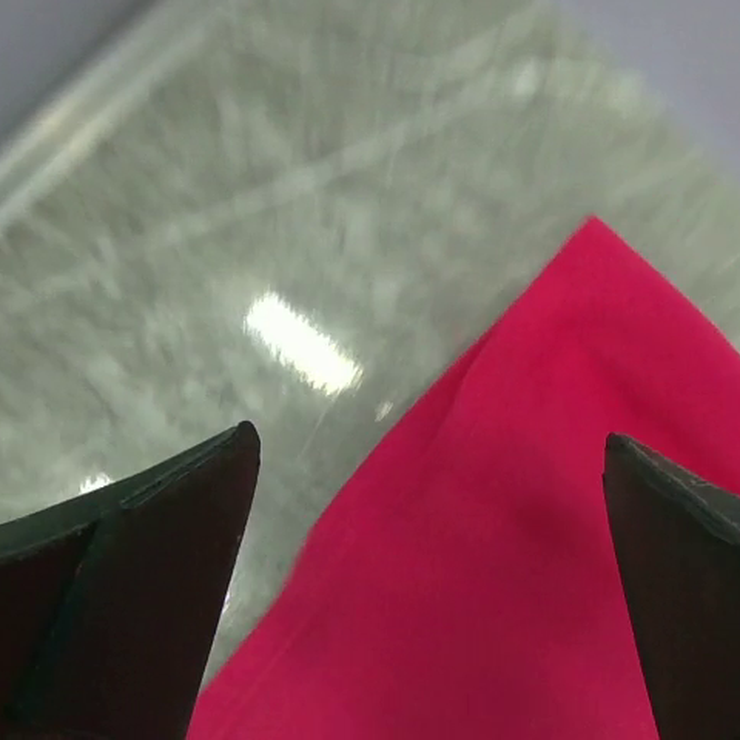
<question>What's the approach-axis offset to the pink cloth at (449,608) from the fingertips? Tell me briefly.</question>
<answer>0.7 inches forward.</answer>
